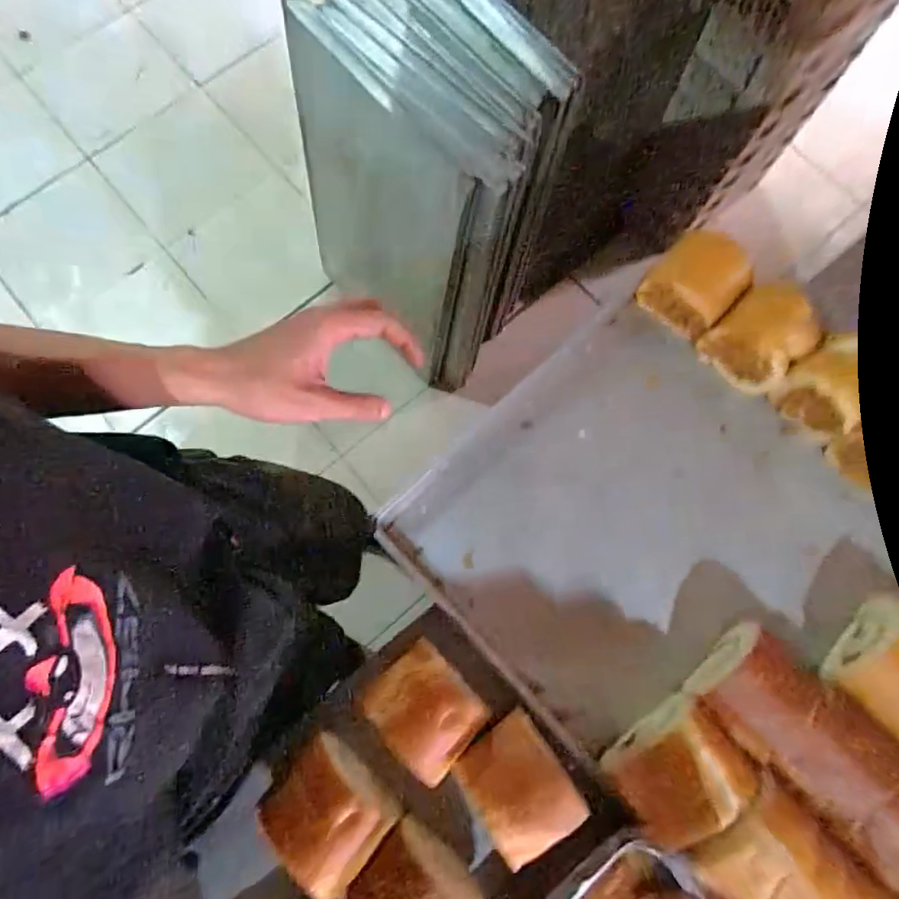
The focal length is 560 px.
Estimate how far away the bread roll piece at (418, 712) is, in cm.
45.9
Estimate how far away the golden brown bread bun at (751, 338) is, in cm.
54.4
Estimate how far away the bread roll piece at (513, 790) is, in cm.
43.9
